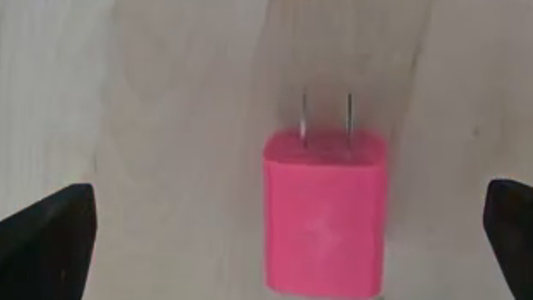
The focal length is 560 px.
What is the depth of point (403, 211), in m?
0.172
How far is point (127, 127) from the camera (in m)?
0.178
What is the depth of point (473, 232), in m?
0.170
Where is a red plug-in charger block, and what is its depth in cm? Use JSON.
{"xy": [326, 175], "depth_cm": 14.3}
